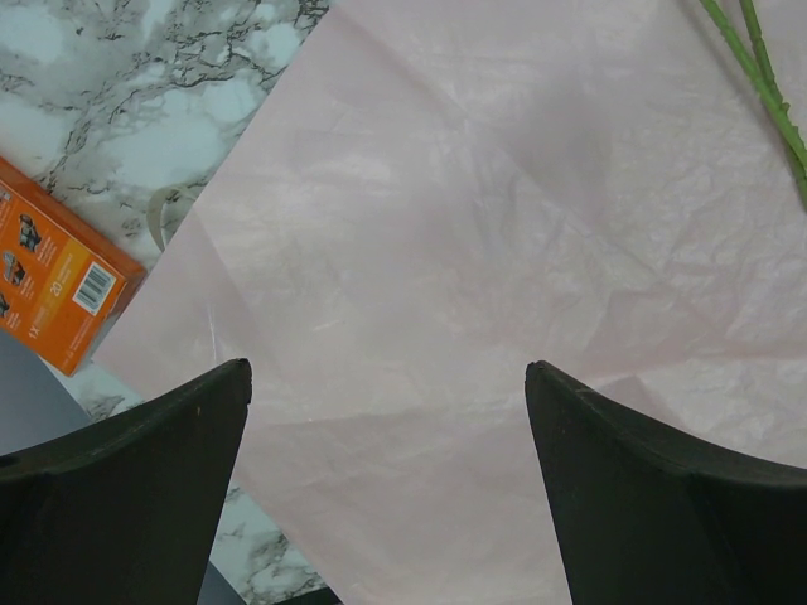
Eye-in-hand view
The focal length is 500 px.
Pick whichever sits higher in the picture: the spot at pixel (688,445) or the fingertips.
In the picture, the fingertips appear higher than the spot at pixel (688,445).
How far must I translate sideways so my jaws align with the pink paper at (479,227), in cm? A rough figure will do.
Roughly 5 centimetres to the right for the pink paper at (479,227).
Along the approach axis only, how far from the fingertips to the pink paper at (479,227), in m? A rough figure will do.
0.14 metres.
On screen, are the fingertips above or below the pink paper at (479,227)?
The fingertips appear below the pink paper at (479,227) in the frame.
